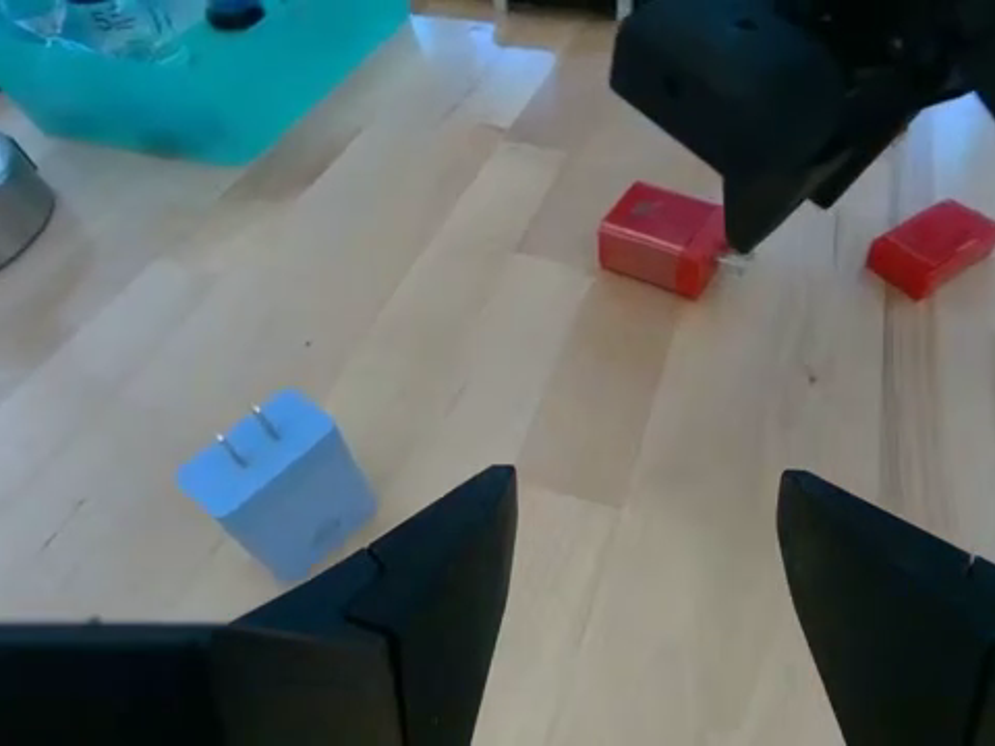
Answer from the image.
Should the hand be moved left or right to match up with the lavender plug block?
A: right
B: left
B
Robot, how far forward along the gripper's pointing direction is the lavender plug block from your fingertips?
A: 30 mm
B: 52 mm
C: 17 mm
D: 91 mm
D
